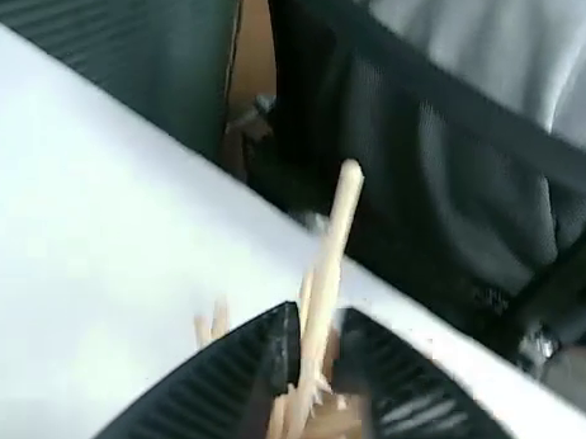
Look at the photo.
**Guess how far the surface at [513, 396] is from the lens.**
44.7 centimeters

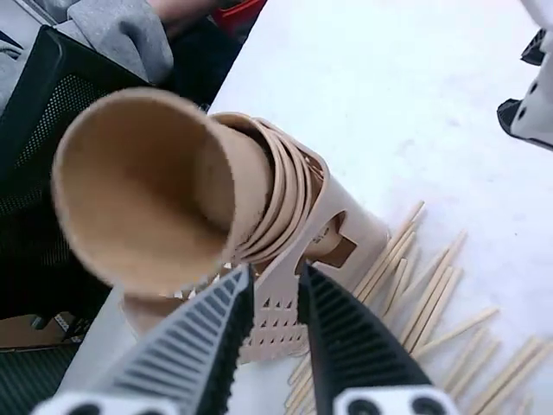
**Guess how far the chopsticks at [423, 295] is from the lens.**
30.0 centimeters

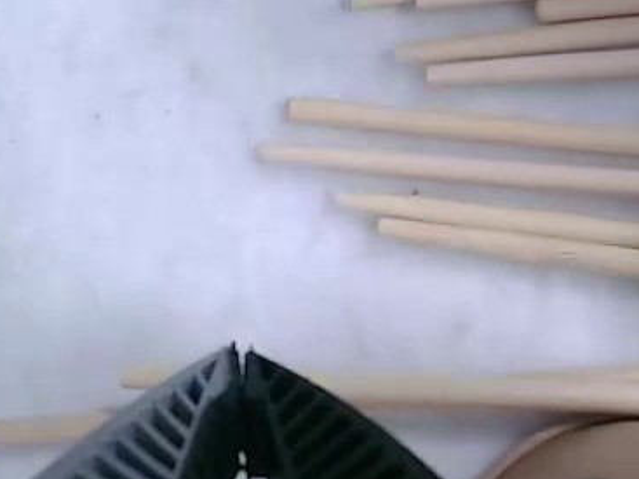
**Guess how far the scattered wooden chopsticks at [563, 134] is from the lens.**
15.6 centimeters

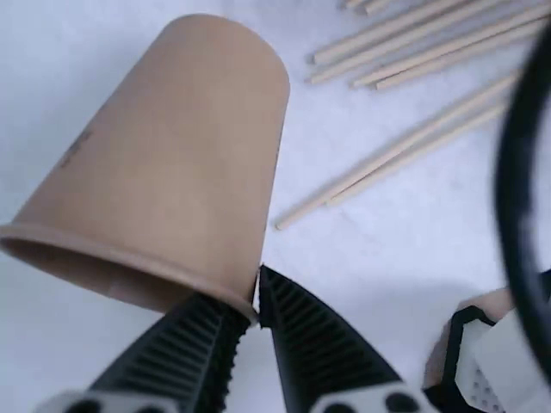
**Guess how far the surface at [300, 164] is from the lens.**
20.4 centimeters

